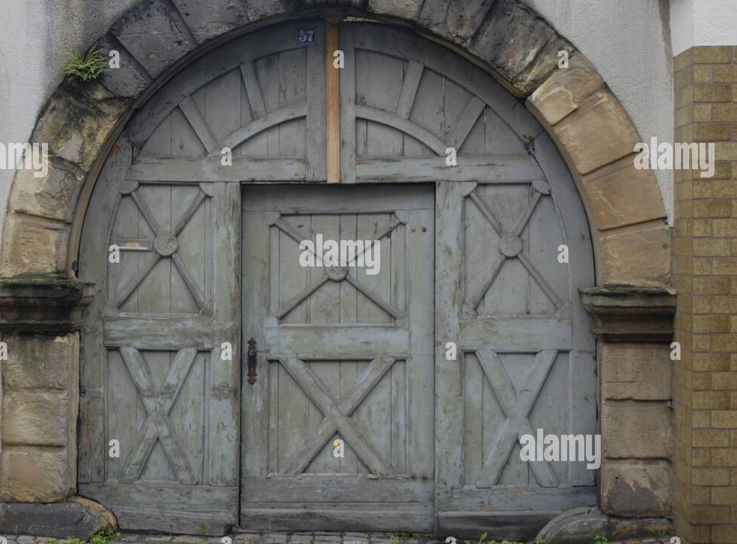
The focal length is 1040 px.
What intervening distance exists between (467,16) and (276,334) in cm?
215

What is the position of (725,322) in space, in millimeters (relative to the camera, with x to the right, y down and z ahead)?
(1913, 273, 5637)

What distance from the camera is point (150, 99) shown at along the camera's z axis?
6.15 metres

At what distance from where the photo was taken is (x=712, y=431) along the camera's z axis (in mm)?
5618

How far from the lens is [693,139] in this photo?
570 centimetres

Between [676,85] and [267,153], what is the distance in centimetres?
237

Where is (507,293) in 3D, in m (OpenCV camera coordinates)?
(0.82, 0.13, 6.20)

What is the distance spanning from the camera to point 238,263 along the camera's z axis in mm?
6127

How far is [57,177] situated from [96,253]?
533mm

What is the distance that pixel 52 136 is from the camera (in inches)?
231

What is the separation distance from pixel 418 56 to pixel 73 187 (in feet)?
7.04

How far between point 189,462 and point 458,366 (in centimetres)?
170

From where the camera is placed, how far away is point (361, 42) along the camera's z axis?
243 inches

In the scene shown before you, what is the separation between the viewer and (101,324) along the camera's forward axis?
6.15m

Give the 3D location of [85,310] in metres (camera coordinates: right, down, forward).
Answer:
(-1.67, 0.23, 6.12)

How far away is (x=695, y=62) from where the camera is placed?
5.65 metres

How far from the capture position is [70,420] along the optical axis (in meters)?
6.00

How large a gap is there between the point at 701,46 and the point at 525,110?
1.04m
